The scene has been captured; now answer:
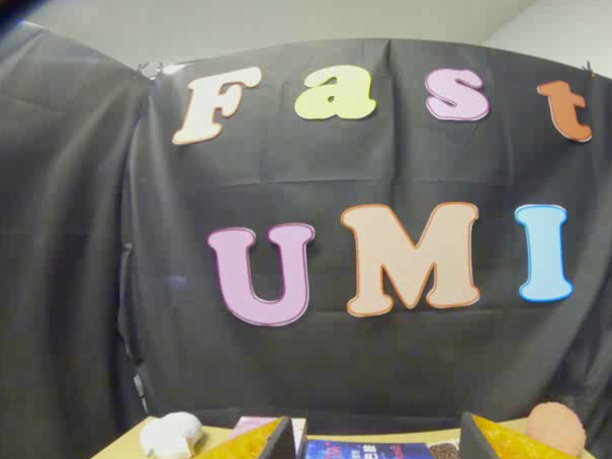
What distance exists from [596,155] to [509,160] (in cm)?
33.5

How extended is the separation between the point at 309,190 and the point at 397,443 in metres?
0.75

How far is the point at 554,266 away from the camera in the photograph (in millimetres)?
730

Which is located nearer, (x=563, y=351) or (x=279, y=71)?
(x=563, y=351)

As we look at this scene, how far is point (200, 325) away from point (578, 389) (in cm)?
116.1

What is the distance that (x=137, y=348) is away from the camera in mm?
920

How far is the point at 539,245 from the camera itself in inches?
29.59

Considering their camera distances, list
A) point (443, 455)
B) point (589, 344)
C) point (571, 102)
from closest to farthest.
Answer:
point (443, 455), point (589, 344), point (571, 102)

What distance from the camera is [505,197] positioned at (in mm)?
803

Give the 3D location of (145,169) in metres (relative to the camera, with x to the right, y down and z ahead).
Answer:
(-0.538, -0.250, 0.998)

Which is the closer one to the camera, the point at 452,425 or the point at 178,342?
the point at 452,425

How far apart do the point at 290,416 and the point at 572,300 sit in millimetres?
911

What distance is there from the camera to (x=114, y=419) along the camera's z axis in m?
0.78

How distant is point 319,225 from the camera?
0.89 metres

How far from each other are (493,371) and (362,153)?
793 millimetres

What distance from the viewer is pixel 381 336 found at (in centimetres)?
80.7

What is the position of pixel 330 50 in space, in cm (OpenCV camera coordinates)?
(3.5, -72.2, 99.4)

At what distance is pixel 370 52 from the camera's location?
3.154 feet

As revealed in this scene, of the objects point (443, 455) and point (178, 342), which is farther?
point (178, 342)

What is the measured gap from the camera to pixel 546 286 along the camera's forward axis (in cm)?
72.7

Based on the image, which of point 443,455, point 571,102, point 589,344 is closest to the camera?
point 443,455

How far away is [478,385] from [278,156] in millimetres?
940

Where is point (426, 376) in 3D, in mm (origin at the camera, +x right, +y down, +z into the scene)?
(314, 450, 762)
